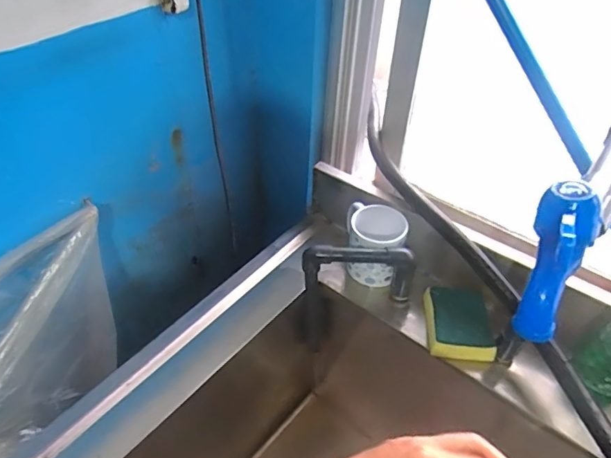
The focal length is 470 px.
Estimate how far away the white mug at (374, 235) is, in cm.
68.2
